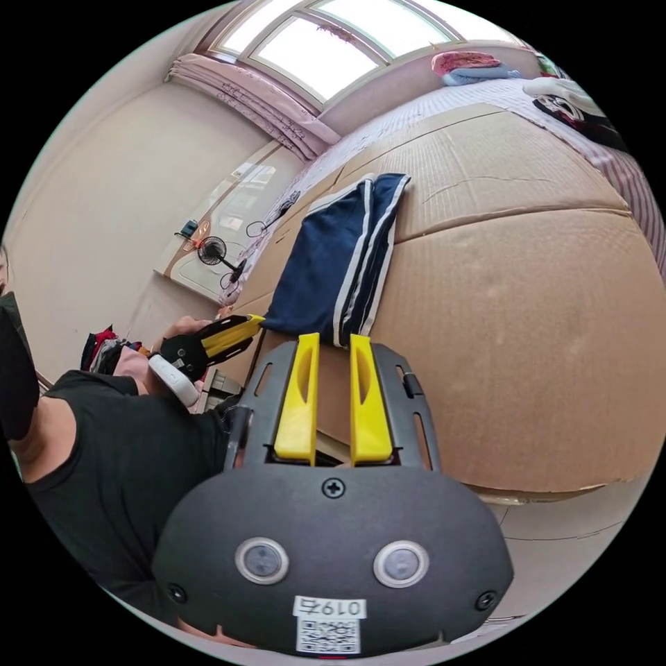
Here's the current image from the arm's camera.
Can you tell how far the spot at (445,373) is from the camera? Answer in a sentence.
Relative to the camera, the spot at (445,373) sits at a depth of 0.198m.

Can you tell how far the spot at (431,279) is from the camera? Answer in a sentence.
Relative to the camera, the spot at (431,279) sits at a depth of 0.254m.

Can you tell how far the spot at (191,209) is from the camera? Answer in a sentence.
Relative to the camera, the spot at (191,209) sits at a depth of 1.604m.

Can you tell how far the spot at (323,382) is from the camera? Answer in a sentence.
Relative to the camera, the spot at (323,382) sits at a depth of 0.325m.

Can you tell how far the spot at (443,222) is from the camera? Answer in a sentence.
Relative to the camera, the spot at (443,222) sits at a depth of 0.268m.

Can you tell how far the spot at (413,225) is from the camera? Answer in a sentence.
Relative to the camera, the spot at (413,225) sits at a depth of 0.316m.

